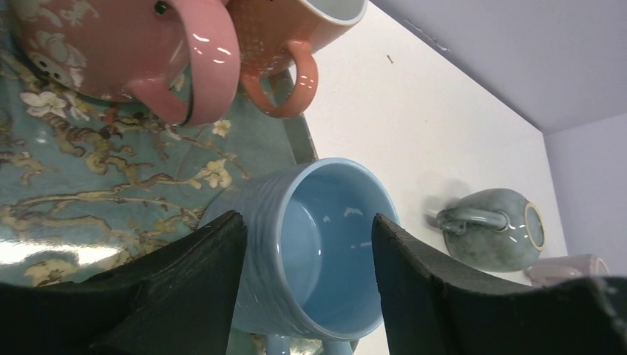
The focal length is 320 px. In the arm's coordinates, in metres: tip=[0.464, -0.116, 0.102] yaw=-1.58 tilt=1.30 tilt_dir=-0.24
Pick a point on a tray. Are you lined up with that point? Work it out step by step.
Tray: at (114, 177)
Going straight down, the gripper lands at: (232, 238)
Offset right in the image ~ -0.073 m
Offset up in the image ~ 0.026 m
Image right, in the arm's axes = (cos(yaw), sin(yaw)) = (cos(-1.58), sin(-1.58)) = (-0.009, -1.000)
Image up, in the arm's axes = (-sin(yaw), cos(yaw)) = (1.000, -0.009)
Move = offset right * image right + offset up * image up = -0.073 * (-0.009, -1.000) + 0.026 * (1.000, -0.009) = (0.027, 0.073) m
Target = tip + move = (0.464, -0.116) + (0.027, 0.073) = (0.491, -0.043) m
Distance to move = sqrt(0.027**2 + 0.073**2) = 0.078 m
Lined up (within 0.02 m)? 0.078 >= 0.02, so no
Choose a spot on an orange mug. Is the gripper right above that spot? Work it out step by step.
Orange mug: at (284, 27)
Going straight down, the gripper lands at: (232, 238)
Offset right in the image ~ -0.019 m, after correcting for the viewing angle (in raw pixels, the point is right of the landing spot)
Offset up in the image ~ 0.098 m
Image right, in the arm's axes = (cos(yaw), sin(yaw)) = (cos(-1.58), sin(-1.58)) = (-0.009, -1.000)
Image up, in the arm's axes = (-sin(yaw), cos(yaw)) = (1.000, -0.009)
Move = offset right * image right + offset up * image up = -0.019 * (-0.009, -1.000) + 0.098 * (1.000, -0.009) = (0.098, 0.018) m
Target = tip + move = (0.464, -0.116) + (0.098, 0.018) = (0.562, -0.098) m
Distance to move = sqrt(0.098**2 + 0.018**2) = 0.100 m
Lined up (within 0.02 m)? 0.100 >= 0.02, so no
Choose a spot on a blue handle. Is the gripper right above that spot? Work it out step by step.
Blue handle: at (453, 217)
Going straight down, the gripper lands at: (232, 238)
Offset right in the image ~ 0.228 m
Offset up in the image ~ 0.041 m
Image right, in the arm's axes = (cos(yaw), sin(yaw)) = (cos(-1.58), sin(-1.58)) = (-0.009, -1.000)
Image up, in the arm's axes = (-sin(yaw), cos(yaw)) = (1.000, -0.009)
Move = offset right * image right + offset up * image up = 0.228 * (-0.009, -1.000) + 0.041 * (1.000, -0.009) = (0.039, -0.228) m
Target = tip + move = (0.464, -0.116) + (0.039, -0.228) = (0.503, -0.344) m
Distance to move = sqrt(0.039**2 + (-0.228)**2) = 0.231 m
Lined up (within 0.02 m)? 0.231 >= 0.02, so no
